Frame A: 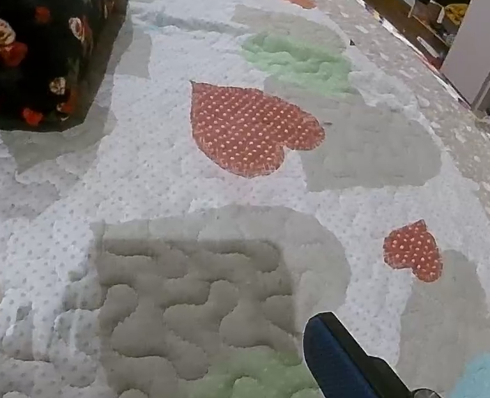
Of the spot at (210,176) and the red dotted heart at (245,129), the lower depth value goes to the spot at (210,176).
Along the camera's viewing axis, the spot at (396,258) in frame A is 0.209 m out.
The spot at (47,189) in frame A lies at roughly 0.179 m from the camera.
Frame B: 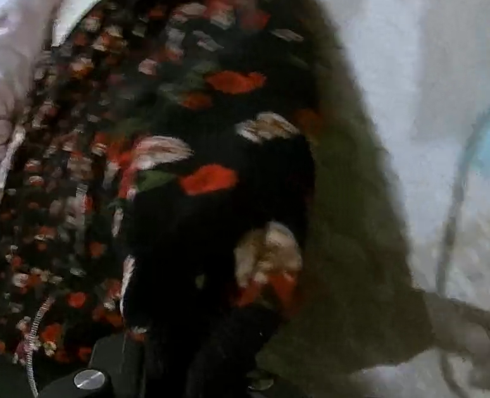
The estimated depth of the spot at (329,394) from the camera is 0.126 m.
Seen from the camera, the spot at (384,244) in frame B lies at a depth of 0.134 m.
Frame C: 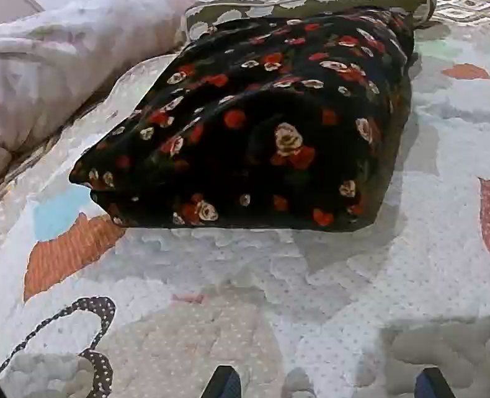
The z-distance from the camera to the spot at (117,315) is 0.224 m.
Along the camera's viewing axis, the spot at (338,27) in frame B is 0.180 m out.
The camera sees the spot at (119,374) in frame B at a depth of 0.083 m.
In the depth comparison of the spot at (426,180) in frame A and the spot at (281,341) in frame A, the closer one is the spot at (281,341) in frame A.
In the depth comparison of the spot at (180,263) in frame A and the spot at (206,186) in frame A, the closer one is the spot at (180,263) in frame A.
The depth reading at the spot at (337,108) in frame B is 0.167 m.
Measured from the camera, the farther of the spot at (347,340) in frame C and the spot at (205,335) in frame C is the spot at (205,335) in frame C.
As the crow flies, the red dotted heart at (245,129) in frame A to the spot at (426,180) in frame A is 0.138 m.
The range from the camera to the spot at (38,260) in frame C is 0.312 m.
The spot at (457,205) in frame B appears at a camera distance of 0.120 m.
